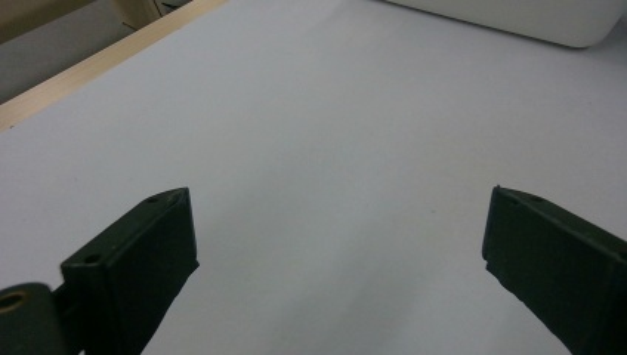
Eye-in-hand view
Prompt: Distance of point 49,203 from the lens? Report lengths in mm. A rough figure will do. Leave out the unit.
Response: 237

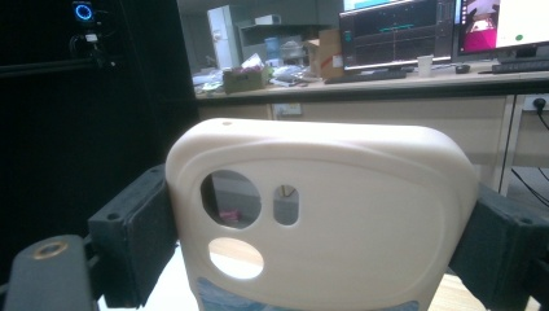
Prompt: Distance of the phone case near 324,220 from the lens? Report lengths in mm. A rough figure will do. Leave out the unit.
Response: 77

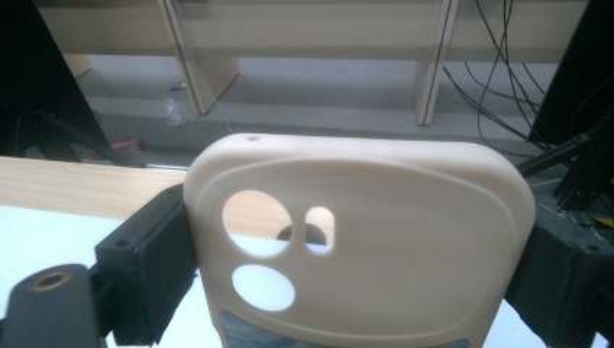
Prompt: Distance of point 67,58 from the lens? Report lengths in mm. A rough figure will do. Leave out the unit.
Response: 2146

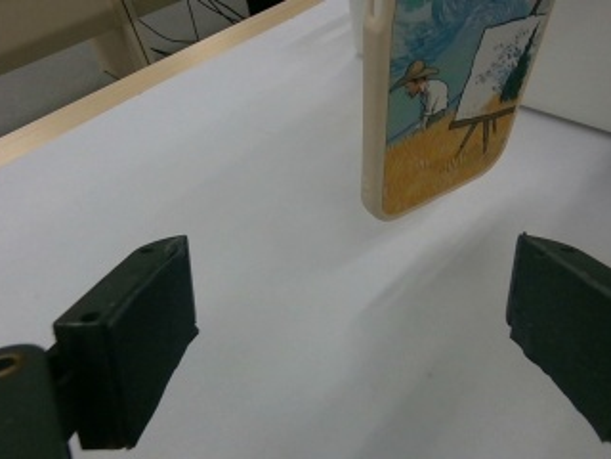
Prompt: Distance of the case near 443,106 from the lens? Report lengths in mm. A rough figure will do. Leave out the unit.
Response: 170

